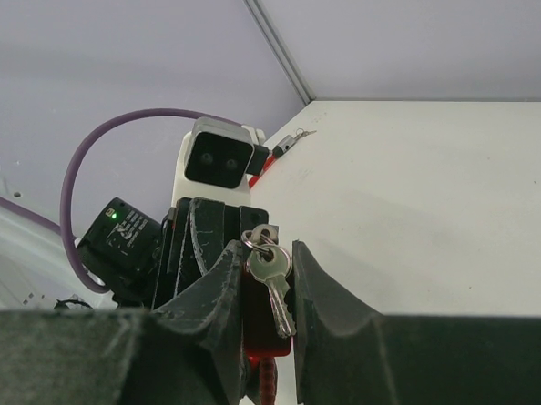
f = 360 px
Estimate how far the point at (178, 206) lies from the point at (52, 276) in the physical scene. 187 millimeters
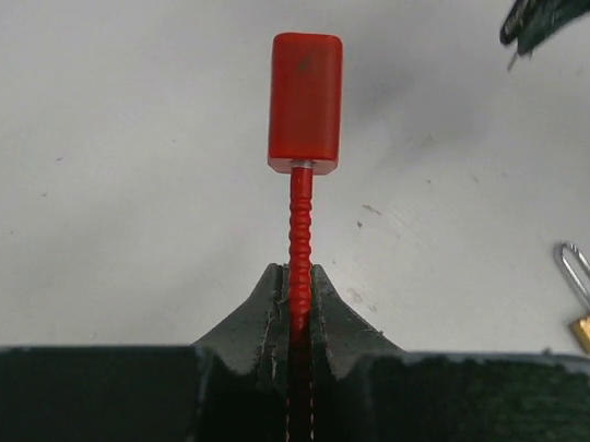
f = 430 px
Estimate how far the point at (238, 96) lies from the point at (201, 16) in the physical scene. 86 millimeters
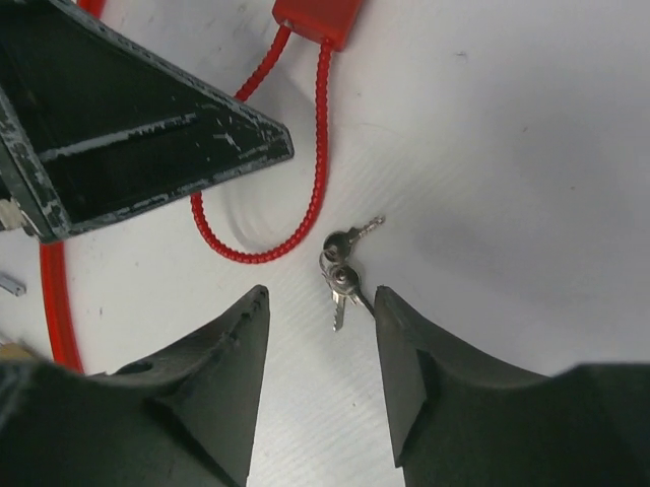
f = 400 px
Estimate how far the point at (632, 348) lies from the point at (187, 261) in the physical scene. 206 millimeters
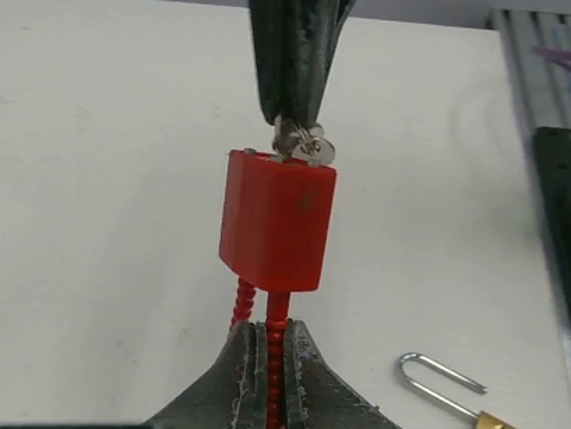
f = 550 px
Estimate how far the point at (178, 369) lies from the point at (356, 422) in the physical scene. 261 millimeters
